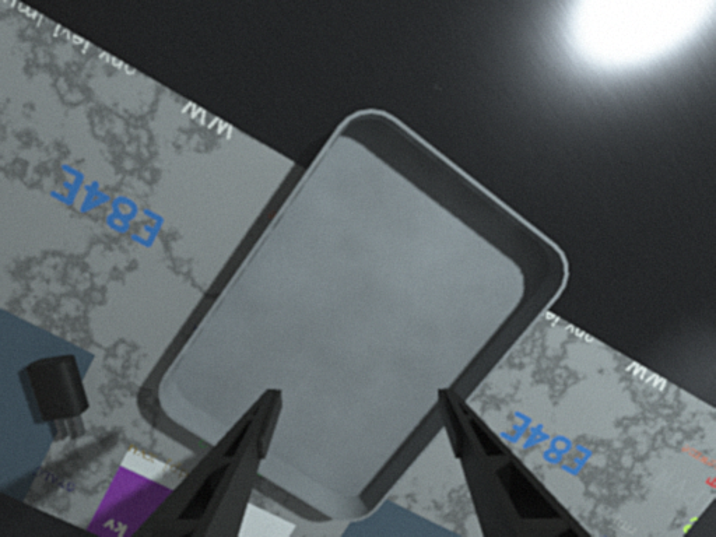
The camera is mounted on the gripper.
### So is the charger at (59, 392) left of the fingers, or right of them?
left

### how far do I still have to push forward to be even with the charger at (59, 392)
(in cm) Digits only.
10.4

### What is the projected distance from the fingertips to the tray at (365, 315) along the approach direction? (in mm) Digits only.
122

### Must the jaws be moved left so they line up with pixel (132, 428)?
yes

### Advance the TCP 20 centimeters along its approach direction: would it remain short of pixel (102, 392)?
no

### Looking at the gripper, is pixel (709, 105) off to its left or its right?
right

